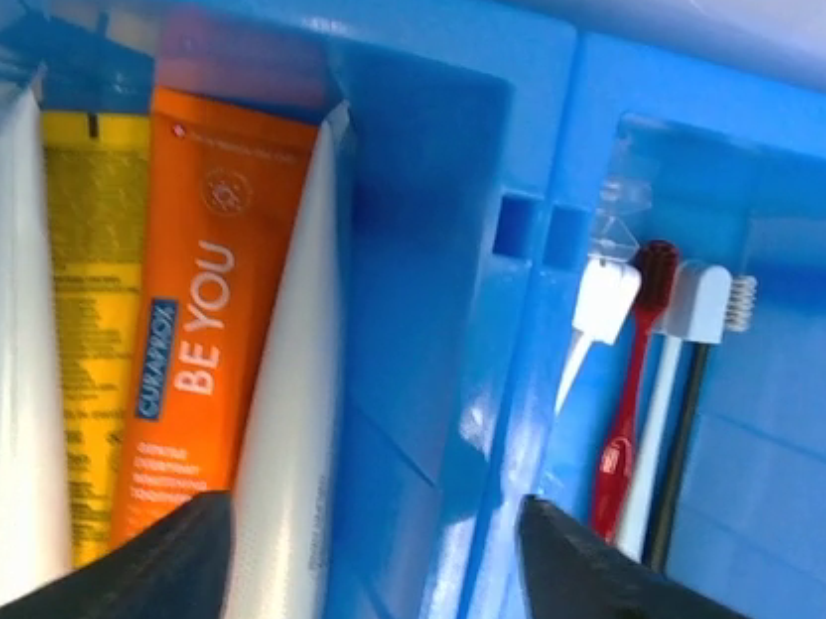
Estimate the distance from the fingertips to the toothbrush at pixel (x=660, y=256). A rough figure will do.
=> I'd put it at 17 centimetres.
Is the gripper pointing at the yellow toothpaste tightly enough, meaning within 4.5 centimetres? True or false?
=> False
Where does the orange tube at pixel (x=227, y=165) sit, left or right, with respect to the gripper?
=> Hmm, left.
